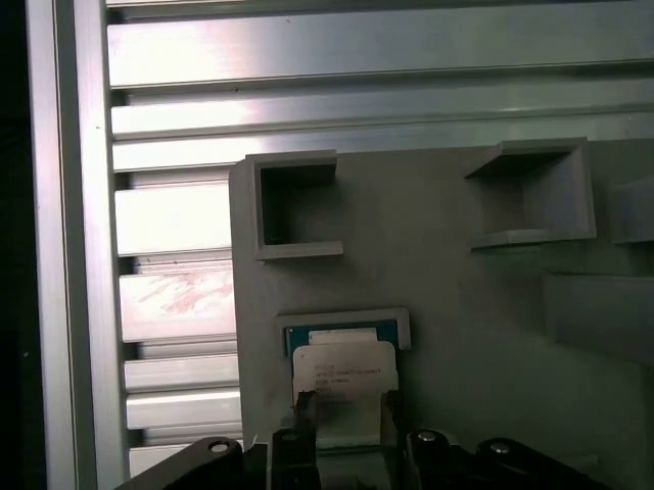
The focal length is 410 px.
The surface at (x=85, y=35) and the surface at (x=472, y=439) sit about 262 mm from each other.
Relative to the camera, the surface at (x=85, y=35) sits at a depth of 190 mm.
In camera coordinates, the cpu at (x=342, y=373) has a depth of 167 mm.
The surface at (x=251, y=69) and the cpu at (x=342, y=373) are 145 mm apart.
